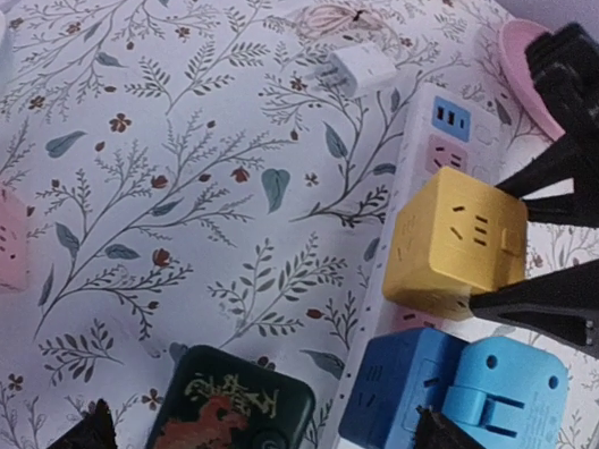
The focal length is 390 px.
- Suppose the lens is sharp at the distance of the dark green cube plug. Is the white charger blurry from being in front of the focus or behind the focus?
- behind the focus
- In the camera's view, would moving the gripper a little to the left bring it sideways nearer to the white charger?
- no
- If the camera's near clipping plane were pushed steadily outward, which of the white charger or the dark green cube plug would get clipped first?
- the dark green cube plug
- From the camera's view, which of right or left makes the statement 'the white charger lies to the ___ of the dark green cube plug' untrue?
- left
